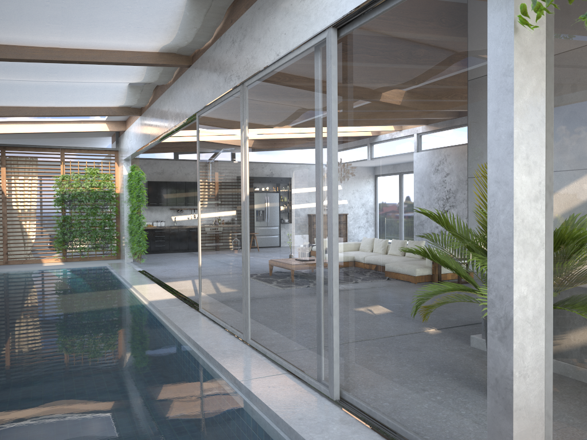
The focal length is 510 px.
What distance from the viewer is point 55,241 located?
13.5m

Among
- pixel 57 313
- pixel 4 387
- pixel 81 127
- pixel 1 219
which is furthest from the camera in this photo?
pixel 1 219

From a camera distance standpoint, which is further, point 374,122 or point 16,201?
point 16,201

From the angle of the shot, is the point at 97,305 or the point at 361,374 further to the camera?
the point at 97,305

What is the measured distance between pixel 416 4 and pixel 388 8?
0.27m

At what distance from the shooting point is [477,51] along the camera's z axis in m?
2.55

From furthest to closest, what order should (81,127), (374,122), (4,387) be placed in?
(81,127) > (4,387) > (374,122)

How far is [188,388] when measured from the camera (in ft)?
13.8

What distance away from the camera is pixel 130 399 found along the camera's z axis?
397 cm

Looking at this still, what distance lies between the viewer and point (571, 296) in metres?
2.53

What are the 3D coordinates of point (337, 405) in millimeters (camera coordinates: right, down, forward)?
(315, 1333, 3654)

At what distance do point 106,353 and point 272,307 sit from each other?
6.22 ft

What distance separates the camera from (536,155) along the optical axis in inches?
91.3

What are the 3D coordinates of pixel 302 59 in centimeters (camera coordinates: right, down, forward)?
(8, -129, 409)

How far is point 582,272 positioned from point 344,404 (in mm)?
1868

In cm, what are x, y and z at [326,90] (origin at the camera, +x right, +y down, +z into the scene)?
(24, -96, 376)

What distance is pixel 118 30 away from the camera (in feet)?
19.0

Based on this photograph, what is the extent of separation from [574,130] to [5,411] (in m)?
4.17

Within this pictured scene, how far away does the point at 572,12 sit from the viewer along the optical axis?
249 centimetres

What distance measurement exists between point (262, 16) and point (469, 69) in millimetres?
2741

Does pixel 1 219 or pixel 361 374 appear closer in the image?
pixel 361 374

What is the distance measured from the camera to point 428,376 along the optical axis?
115 inches

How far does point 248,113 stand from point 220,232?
1.59m
